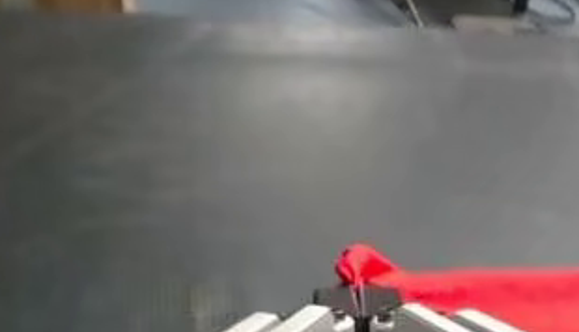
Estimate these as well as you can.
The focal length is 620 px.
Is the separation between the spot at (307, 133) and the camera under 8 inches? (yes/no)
no

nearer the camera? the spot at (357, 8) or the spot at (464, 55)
spot at (464, 55)

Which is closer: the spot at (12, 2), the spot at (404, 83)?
spot at (404, 83)

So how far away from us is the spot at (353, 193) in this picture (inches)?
11.2

